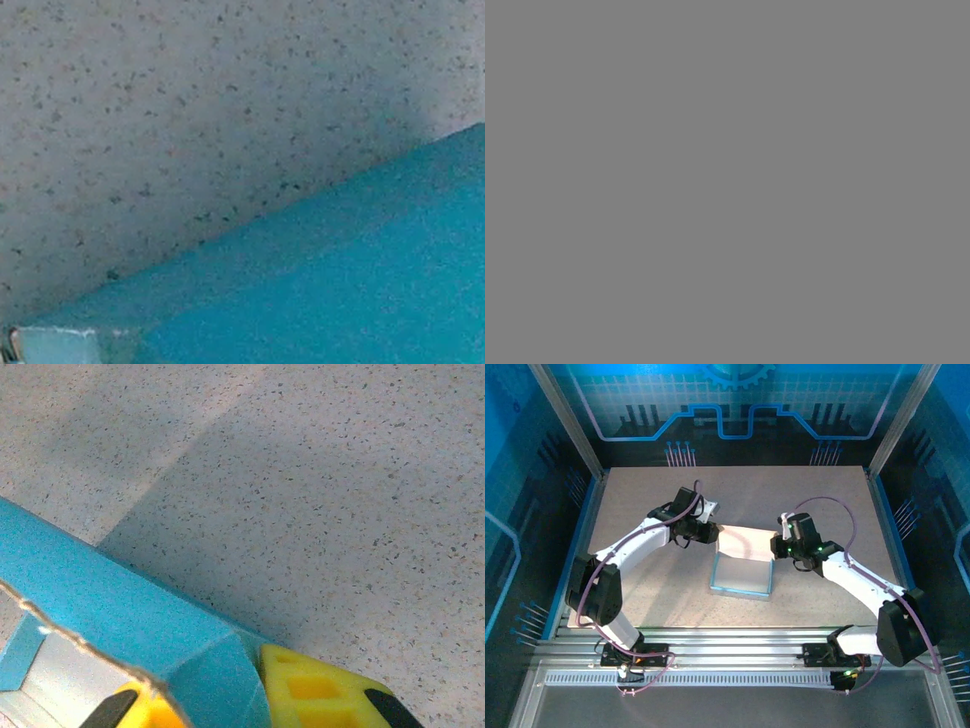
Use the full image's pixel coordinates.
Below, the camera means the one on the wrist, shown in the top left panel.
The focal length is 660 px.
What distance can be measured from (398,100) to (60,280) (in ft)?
0.533

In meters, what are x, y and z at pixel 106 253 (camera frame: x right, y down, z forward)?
(-0.047, 0.025, 0.223)

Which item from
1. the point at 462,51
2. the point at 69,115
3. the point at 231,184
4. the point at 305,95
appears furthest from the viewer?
the point at 462,51

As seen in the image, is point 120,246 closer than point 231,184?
Yes

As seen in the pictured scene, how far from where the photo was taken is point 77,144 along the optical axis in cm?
22.2

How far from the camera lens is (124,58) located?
234 mm

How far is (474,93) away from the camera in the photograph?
1.029ft

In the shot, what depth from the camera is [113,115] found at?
0.754 feet

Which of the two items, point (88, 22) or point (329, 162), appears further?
point (329, 162)

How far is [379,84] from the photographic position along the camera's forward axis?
28.8cm

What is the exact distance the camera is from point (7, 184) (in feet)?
0.685

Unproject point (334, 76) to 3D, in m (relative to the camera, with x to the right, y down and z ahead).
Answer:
(0.036, -0.043, 0.278)

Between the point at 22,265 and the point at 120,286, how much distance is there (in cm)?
3.3

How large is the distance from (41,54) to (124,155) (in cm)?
4.5

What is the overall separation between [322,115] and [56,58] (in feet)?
0.359

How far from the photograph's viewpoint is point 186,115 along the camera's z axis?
0.243 m

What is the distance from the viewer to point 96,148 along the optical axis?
0.225 m

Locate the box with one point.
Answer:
(395,287)
